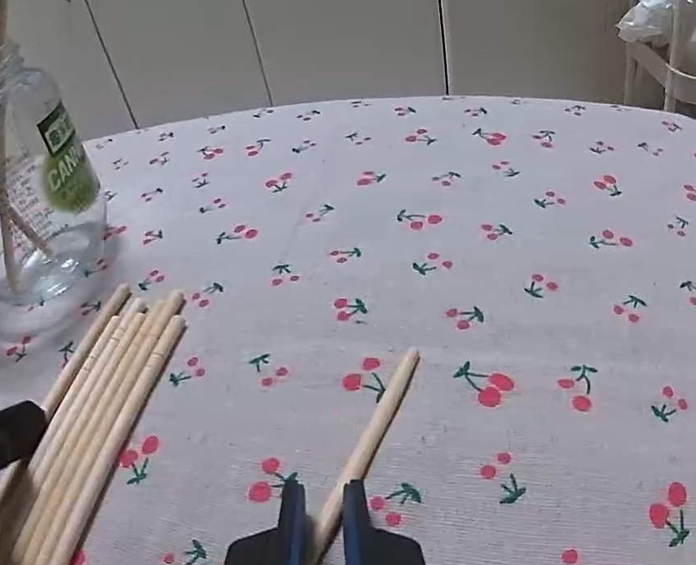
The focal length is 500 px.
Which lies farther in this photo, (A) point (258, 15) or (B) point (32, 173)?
(A) point (258, 15)

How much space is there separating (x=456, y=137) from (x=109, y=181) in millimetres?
203

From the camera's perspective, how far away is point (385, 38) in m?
0.916

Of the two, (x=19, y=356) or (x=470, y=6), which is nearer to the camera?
(x=19, y=356)

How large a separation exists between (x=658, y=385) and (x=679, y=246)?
0.240 ft

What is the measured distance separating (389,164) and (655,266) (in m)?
0.129

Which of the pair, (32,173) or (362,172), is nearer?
(32,173)

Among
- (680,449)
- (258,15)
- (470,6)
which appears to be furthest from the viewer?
(258,15)

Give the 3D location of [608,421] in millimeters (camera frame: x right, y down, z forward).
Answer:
(74, 36, 124)

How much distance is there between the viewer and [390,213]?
0.683ft

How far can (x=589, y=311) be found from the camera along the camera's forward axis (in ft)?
0.507

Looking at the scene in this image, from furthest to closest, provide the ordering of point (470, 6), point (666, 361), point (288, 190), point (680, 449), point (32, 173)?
1. point (470, 6)
2. point (288, 190)
3. point (32, 173)
4. point (666, 361)
5. point (680, 449)

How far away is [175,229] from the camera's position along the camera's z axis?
9.03 inches

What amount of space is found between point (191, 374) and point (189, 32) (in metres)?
1.117

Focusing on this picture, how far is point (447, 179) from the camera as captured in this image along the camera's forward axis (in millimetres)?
220

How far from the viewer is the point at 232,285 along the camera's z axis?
0.192 m

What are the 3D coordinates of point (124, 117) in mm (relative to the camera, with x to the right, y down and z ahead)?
(-597, -477, 1236)

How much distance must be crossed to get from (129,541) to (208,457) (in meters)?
0.035

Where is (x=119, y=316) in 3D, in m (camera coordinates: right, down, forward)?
(-0.093, 0.011, 0.189)

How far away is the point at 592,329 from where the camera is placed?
149 mm

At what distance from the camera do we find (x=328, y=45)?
0.950m

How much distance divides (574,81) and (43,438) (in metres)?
0.981

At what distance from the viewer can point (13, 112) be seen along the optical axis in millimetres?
164
